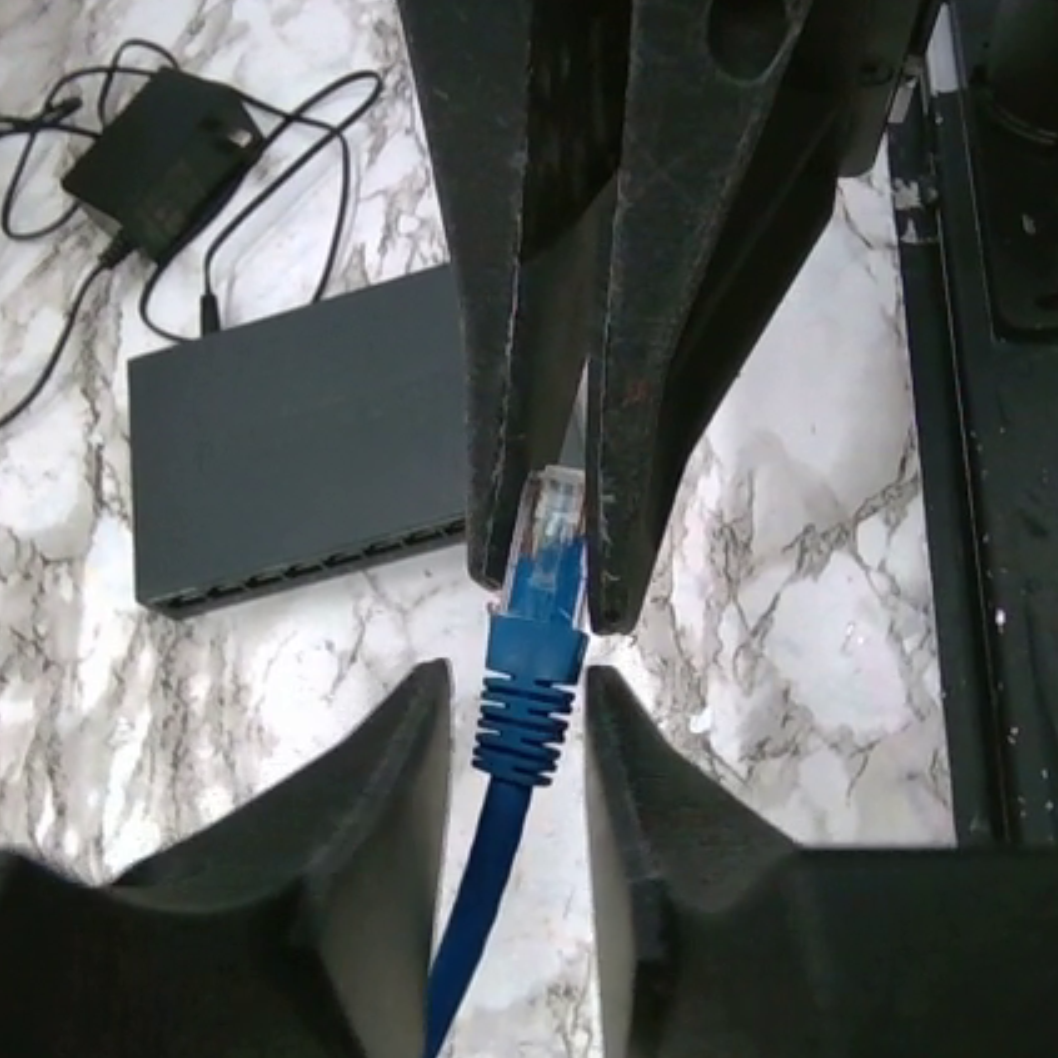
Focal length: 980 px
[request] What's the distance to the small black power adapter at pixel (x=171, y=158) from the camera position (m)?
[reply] approximately 0.39 meters
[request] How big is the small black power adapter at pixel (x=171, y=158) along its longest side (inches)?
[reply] approximately 3 inches
